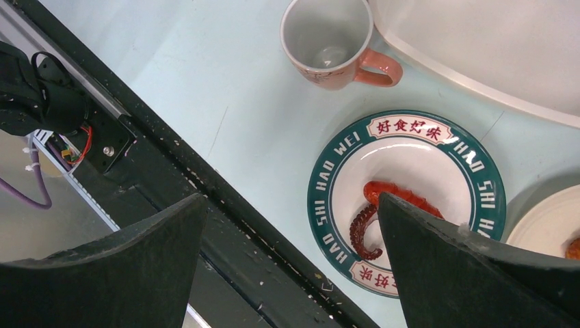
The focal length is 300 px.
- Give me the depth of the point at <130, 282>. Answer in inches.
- about 3.2 inches
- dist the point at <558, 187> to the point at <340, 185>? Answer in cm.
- about 22.3 centimetres
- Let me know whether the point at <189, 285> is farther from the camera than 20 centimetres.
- no
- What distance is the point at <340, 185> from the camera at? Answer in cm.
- about 33.8 centimetres
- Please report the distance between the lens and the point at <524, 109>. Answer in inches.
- about 9.5 inches
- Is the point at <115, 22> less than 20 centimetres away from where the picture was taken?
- no
